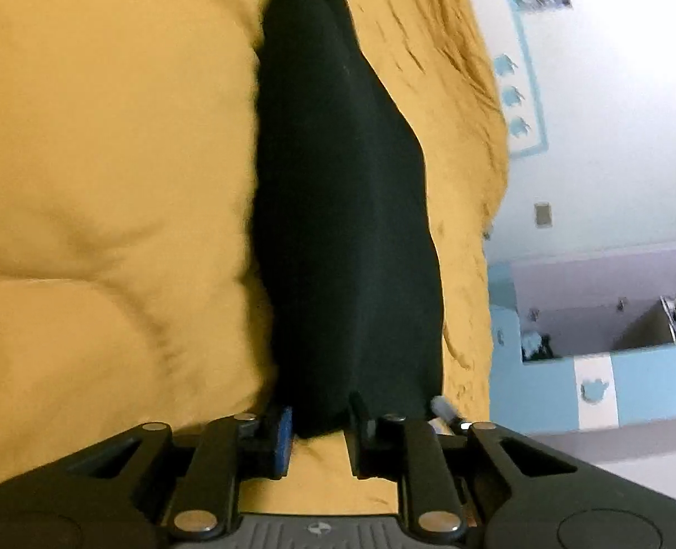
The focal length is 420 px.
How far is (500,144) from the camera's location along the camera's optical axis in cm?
161.7

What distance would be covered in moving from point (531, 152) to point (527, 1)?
74.0 cm

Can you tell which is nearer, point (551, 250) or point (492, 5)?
point (492, 5)

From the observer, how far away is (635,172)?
168.2 centimetres

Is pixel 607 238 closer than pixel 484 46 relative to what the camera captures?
No

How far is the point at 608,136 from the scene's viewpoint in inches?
63.87

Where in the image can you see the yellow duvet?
(39, 154)

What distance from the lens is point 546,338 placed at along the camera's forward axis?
6.875 ft

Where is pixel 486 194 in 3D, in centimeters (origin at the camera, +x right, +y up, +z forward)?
(59.3, 32.5, 156.1)

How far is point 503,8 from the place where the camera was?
1367 millimetres

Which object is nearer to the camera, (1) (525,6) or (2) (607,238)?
(1) (525,6)

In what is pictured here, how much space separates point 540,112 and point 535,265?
0.727 metres

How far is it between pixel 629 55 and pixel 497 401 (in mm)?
1732

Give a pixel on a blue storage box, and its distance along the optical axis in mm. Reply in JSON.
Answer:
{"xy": [650, 376], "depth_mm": 1454}

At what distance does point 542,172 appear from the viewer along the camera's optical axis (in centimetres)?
186.1

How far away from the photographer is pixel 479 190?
1486 millimetres

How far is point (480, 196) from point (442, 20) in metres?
0.671

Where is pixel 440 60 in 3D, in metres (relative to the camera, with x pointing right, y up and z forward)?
(0.358, 0.743, 1.269)

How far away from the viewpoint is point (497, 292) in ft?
6.948

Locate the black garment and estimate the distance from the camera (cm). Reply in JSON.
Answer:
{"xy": [344, 210], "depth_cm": 18.9}
